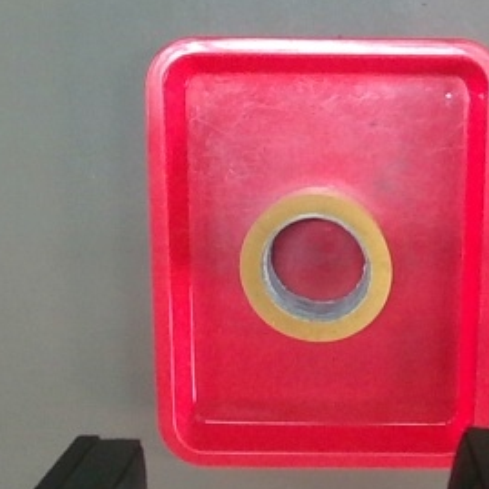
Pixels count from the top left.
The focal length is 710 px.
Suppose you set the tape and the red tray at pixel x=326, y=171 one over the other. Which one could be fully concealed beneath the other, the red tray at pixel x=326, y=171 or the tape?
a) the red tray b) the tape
b
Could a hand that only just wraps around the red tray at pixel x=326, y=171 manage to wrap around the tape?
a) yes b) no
a
